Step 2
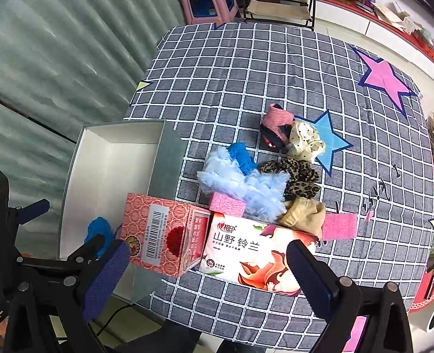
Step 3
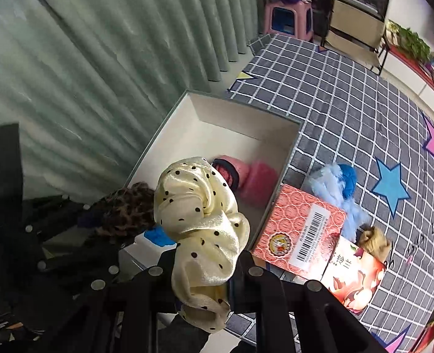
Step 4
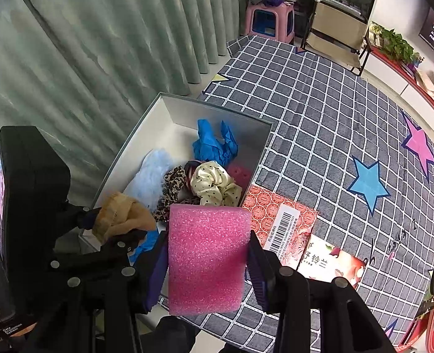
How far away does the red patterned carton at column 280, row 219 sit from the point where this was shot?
17.1 centimetres
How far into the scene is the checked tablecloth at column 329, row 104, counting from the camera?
38.7 centimetres
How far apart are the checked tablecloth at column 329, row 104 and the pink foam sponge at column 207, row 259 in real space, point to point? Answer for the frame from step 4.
46.3 centimetres
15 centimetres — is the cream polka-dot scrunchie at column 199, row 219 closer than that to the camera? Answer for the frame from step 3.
Yes
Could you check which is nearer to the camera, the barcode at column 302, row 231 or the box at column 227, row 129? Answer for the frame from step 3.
The barcode
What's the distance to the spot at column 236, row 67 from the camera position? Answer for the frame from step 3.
119.7 centimetres
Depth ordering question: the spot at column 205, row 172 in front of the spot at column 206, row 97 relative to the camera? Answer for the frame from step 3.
Yes
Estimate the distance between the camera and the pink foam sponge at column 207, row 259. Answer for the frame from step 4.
9.9 centimetres
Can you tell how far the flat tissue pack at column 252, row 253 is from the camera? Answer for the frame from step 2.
23.3 centimetres
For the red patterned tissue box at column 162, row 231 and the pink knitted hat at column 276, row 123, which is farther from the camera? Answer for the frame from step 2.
The pink knitted hat
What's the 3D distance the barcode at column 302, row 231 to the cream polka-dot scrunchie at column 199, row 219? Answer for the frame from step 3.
11.9 centimetres
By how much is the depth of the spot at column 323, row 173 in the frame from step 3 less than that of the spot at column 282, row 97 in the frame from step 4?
13.7 centimetres
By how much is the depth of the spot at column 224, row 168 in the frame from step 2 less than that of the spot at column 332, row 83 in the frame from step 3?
11.5 centimetres
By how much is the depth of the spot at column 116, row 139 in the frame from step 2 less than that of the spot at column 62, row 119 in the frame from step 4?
14.2 centimetres
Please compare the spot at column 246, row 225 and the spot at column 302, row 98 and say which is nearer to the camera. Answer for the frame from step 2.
The spot at column 246, row 225
